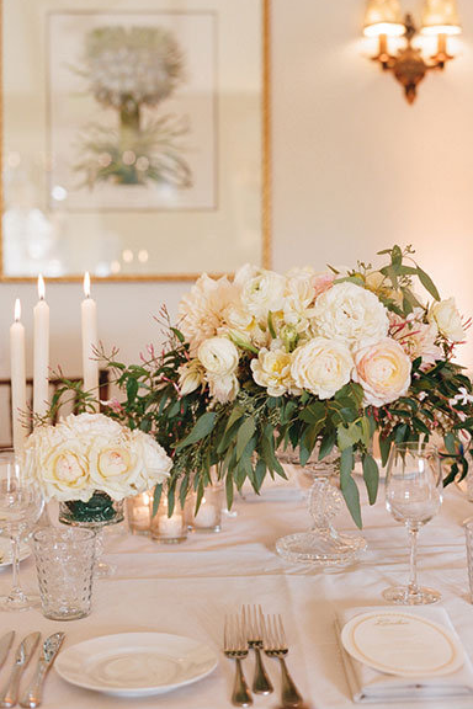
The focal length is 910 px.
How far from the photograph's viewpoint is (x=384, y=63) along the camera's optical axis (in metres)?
3.42

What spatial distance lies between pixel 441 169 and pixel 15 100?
165 centimetres

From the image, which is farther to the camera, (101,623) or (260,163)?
(260,163)

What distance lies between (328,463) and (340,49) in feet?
7.72

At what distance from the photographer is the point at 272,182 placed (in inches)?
137

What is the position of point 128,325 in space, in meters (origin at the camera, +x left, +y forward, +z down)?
(0.42, 3.49, -0.11)

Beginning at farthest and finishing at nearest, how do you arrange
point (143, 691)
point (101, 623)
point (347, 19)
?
point (347, 19) > point (101, 623) > point (143, 691)

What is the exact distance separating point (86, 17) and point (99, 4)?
0.22 feet

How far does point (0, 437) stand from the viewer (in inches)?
136

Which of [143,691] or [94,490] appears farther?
[94,490]

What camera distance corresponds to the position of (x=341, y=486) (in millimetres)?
1337

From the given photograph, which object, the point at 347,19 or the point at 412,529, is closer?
the point at 412,529

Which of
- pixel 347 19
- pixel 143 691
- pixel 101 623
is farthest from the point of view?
pixel 347 19

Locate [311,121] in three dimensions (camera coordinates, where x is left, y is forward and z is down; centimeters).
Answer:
(-28, 346, -89)

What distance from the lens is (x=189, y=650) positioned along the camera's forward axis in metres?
1.13

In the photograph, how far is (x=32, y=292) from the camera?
11.3ft

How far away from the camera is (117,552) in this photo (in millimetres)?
1587

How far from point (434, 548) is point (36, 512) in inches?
27.3

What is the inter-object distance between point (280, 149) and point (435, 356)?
7.06 feet

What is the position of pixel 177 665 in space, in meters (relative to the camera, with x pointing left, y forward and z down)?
(0.07, 1.09, 0.38)

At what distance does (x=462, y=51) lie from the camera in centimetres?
347

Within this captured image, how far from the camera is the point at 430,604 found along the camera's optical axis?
1.31 metres

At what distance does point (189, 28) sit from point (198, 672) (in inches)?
111
